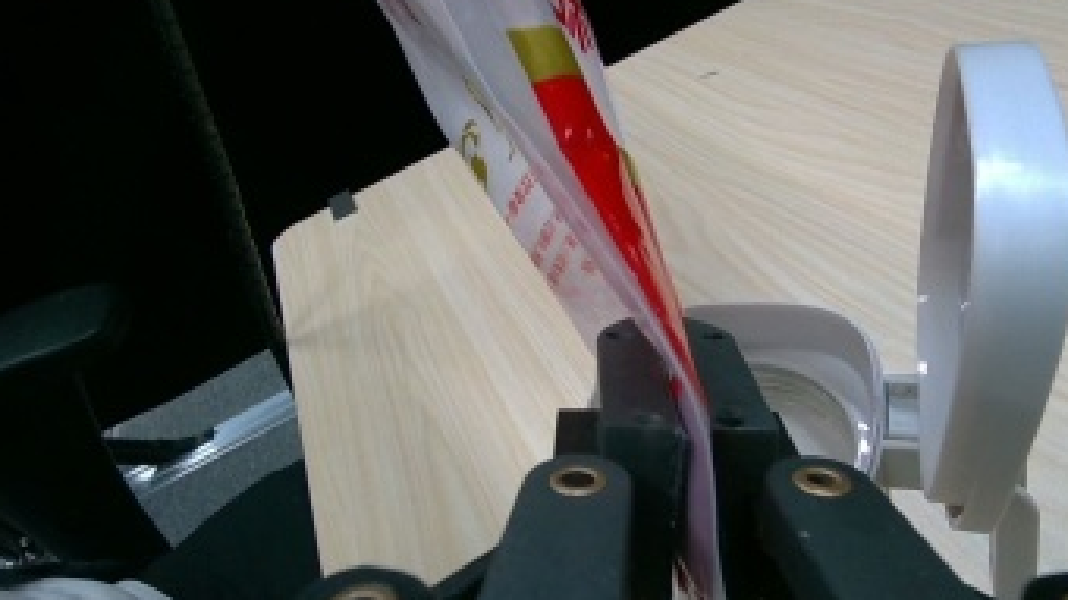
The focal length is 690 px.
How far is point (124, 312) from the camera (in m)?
0.461
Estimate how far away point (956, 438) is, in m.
0.107
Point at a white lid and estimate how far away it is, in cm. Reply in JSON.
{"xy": [1000, 205], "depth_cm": 9.2}
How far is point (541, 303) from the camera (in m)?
0.399
